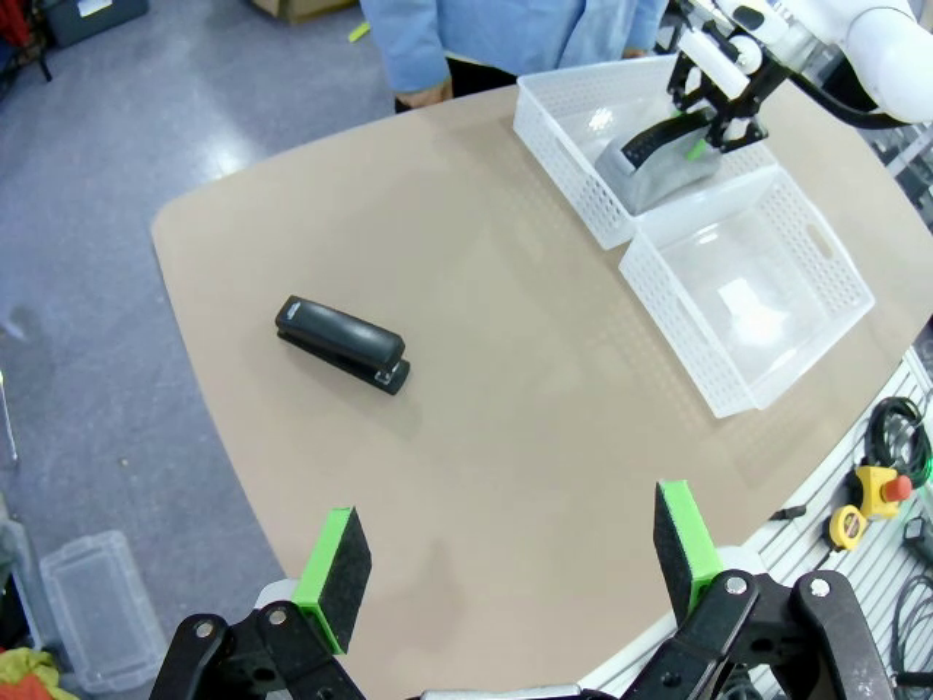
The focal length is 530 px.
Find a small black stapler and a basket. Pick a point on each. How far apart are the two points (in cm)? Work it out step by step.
Small black stapler: pixel (368, 350), depth: about 40.4 cm
Basket: pixel (744, 276), depth: about 57.7 cm
Gap across the image: about 42.1 cm
Depth gap = 57.7 - 40.4 = 17.3 cm
Total distance = sqrt(gap across the image^2 + depth gap^2) = sqrt(42.1^2 + 17.3^2) = 45.5 cm
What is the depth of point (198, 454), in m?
1.269
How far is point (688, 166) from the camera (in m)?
0.586
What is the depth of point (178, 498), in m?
1.216
